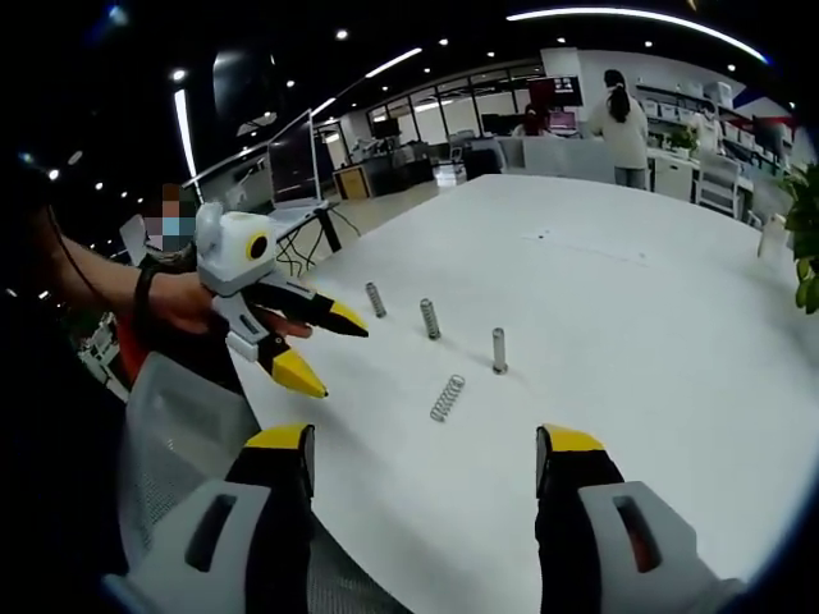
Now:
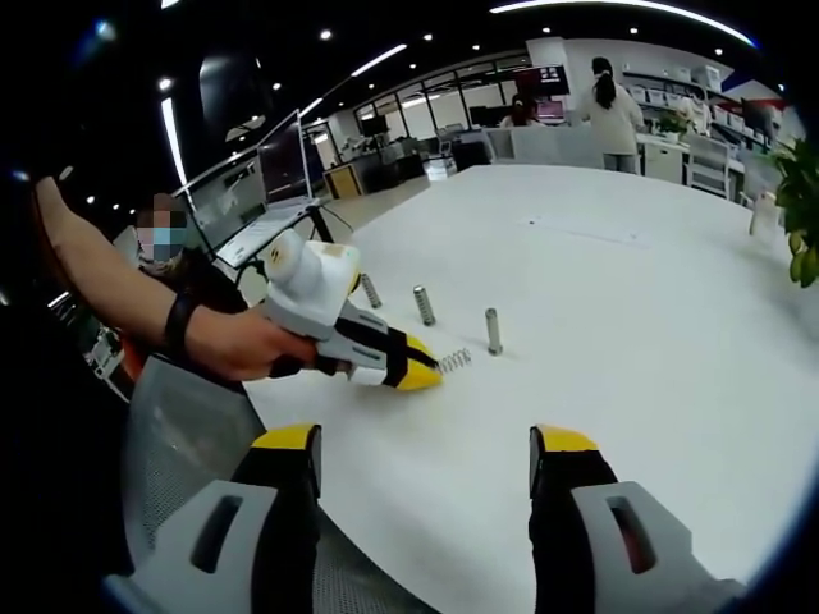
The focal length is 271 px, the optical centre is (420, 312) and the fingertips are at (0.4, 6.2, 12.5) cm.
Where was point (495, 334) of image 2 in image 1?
[501, 353]
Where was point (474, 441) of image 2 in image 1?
[476, 460]
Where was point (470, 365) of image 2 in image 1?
[474, 382]
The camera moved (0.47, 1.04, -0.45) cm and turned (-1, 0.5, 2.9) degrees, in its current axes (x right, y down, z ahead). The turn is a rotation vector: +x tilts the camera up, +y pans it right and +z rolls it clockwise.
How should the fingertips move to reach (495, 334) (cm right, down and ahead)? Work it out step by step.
In image 1: (501, 353)
Lens distortion: too large to triangulate
Depth by eye: about 27.3 cm
Right of the camera: about 7.8 cm
Down from the camera: about 2.3 cm
Offset = (right, down, depth) - fingertips = (7.8, 2.3, 27.3) - (0.4, 6.2, 12.5) = (7.4, -3.9, 14.8) cm
Between the fingers? no
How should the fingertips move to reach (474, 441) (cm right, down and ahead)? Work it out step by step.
In image 1: (476, 460)
Lens distortion: too large to triangulate
Depth by eye: about 22.1 cm
Right of the camera: about 4.9 cm
Down from the camera: about 11.7 cm
Offset = (right, down, depth) - fingertips = (4.9, 11.7, 22.1) - (0.4, 6.2, 12.5) = (4.5, 5.5, 9.6) cm
Between the fingers? no
